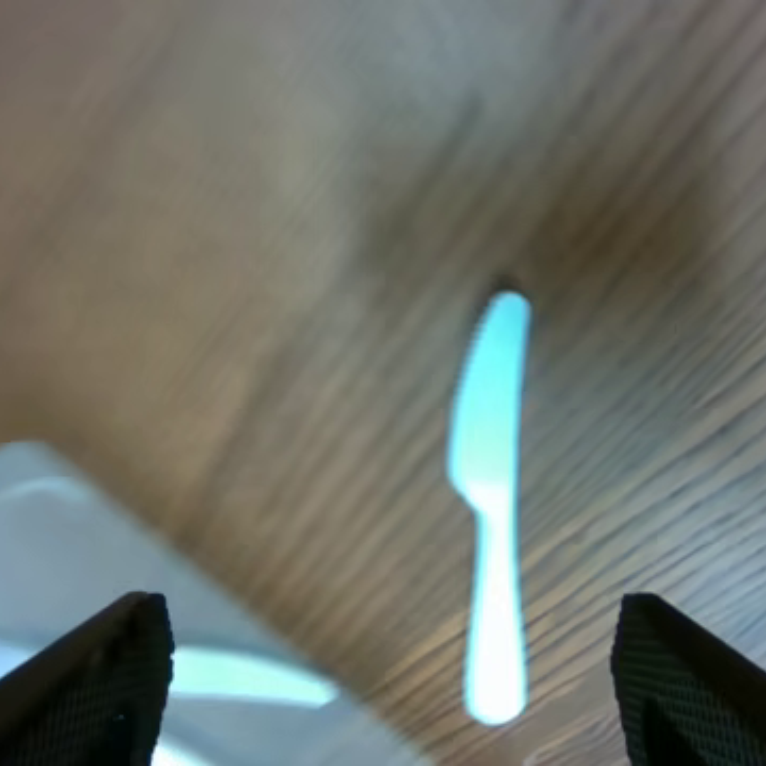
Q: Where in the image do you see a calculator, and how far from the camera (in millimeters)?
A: calculator not visible
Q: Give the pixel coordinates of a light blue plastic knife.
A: x=492, y=501
